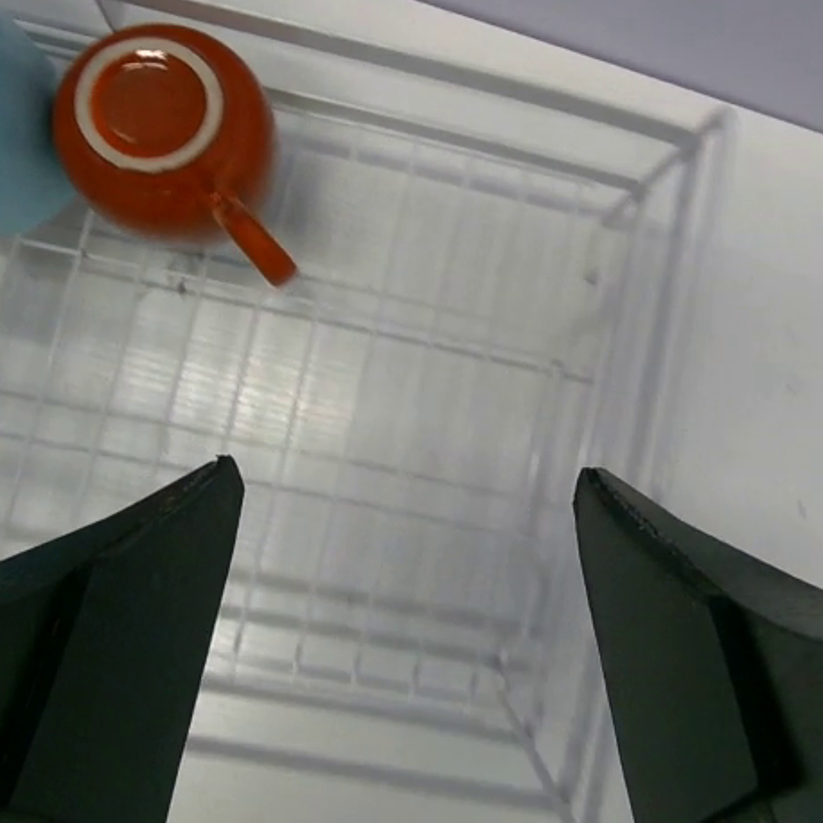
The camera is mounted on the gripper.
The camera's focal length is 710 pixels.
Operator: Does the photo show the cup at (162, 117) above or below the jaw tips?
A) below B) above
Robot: B
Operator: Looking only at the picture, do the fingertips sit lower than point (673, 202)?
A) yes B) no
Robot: A
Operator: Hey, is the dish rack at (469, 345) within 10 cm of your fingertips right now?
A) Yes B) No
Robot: B
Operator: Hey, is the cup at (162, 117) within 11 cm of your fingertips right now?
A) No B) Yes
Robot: A
